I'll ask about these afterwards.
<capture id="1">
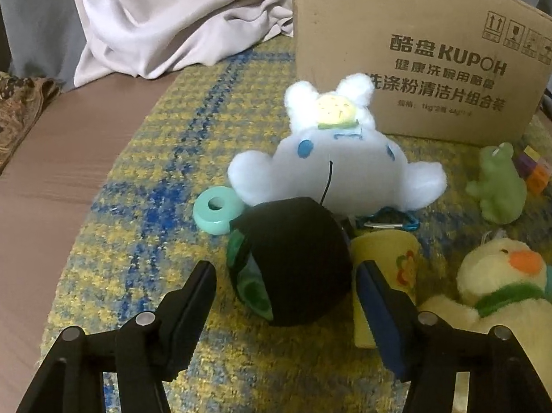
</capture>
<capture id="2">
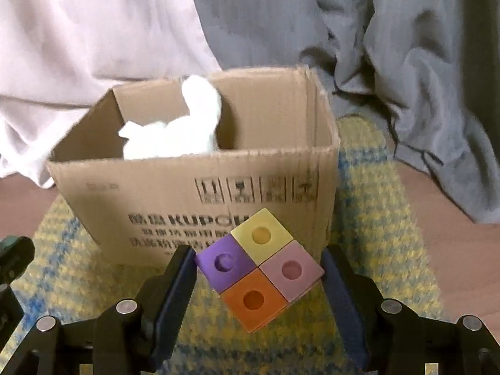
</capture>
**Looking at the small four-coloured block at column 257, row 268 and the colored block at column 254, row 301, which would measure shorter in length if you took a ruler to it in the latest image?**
The colored block.

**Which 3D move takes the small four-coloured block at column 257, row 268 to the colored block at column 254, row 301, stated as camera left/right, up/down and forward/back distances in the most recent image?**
Left: 0.001 m, down: 0.012 m and back: 0.007 m.

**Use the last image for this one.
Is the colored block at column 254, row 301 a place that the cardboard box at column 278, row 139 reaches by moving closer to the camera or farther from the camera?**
Closer.

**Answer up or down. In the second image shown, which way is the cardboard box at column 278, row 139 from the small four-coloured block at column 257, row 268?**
Up.

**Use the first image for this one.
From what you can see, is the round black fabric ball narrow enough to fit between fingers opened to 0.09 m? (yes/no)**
Yes.

